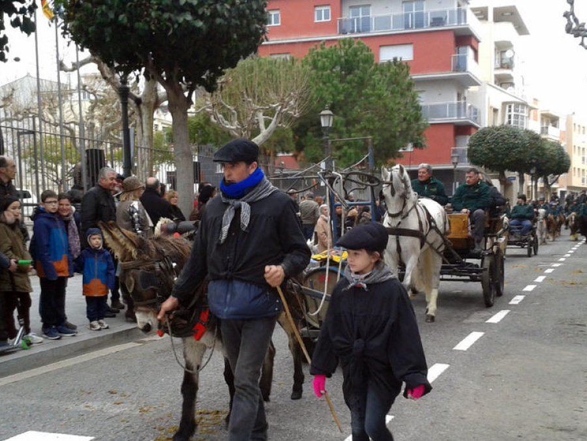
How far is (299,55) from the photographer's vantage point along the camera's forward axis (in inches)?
1869

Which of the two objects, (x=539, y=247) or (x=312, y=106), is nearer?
(x=539, y=247)

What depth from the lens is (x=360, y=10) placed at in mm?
48470

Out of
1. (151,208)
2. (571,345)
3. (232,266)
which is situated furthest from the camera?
(151,208)

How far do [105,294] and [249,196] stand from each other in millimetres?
5489

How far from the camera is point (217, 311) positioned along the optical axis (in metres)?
4.12

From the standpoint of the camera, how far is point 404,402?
569 centimetres

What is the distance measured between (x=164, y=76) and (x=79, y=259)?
503cm

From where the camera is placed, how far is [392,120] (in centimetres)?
3649

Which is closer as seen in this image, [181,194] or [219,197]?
[219,197]

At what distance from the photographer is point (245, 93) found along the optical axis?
2850 centimetres

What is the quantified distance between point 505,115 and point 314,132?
3204 cm

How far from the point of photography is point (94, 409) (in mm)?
5672

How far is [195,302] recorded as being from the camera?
4533 millimetres

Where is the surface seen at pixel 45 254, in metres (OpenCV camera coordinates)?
(-2.97, 0.41, 8.11)

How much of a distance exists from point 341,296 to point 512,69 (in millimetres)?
66015

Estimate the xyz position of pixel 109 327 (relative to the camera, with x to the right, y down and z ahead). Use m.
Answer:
(-2.46, 1.43, 9.06)

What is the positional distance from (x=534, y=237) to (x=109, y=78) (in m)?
13.8

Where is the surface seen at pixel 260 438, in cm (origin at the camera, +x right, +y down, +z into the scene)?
(-21, 138, 428)

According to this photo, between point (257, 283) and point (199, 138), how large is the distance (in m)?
33.2

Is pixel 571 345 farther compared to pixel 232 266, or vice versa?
pixel 571 345

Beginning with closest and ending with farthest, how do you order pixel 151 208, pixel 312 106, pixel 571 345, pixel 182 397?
pixel 182 397, pixel 571 345, pixel 151 208, pixel 312 106

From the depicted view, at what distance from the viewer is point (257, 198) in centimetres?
413
